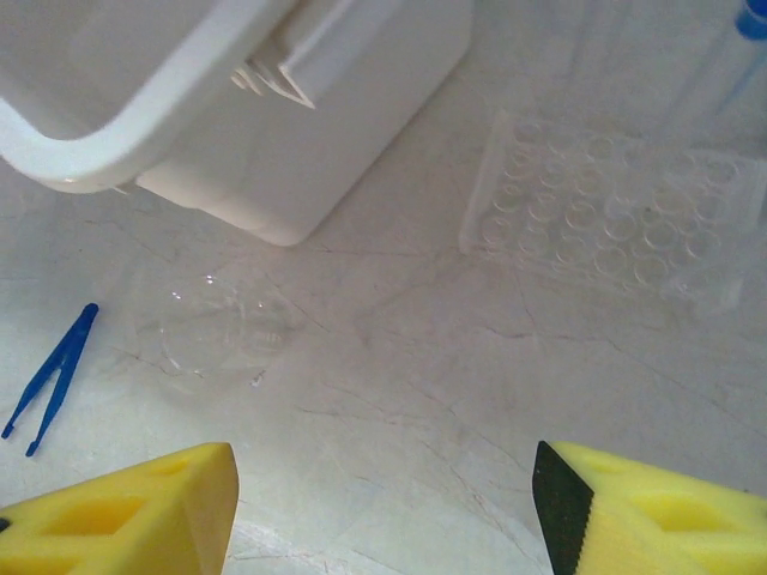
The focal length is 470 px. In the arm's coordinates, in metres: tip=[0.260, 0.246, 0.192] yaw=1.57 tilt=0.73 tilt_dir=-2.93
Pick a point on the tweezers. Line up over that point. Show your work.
Tweezers: pixel (74, 342)
Where the gripper would land: (443, 428)
Offset right in the picture ≈ -0.248 m
Offset up in the picture ≈ 0.057 m
Picture right, in the arm's axes = (cos(yaw), sin(yaw)) = (cos(1.57), sin(1.57)) = (0.001, 1.000)
Picture up, in the arm's axes = (-sin(yaw), cos(yaw)) = (-1.000, 0.001)
Move = offset right * picture right + offset up * picture up = -0.248 * (0.001, 1.000) + 0.057 * (-1.000, 0.001) = (-0.057, -0.248) m
New position = tip + move = (0.260, 0.246) + (-0.057, -0.248) = (0.203, -0.002) m
Distance to move = sqrt((-0.057)^2 + (-0.248)^2) = 0.254 m
Lined up before the move (within 0.02 m)? 0.254 >= 0.02, so no
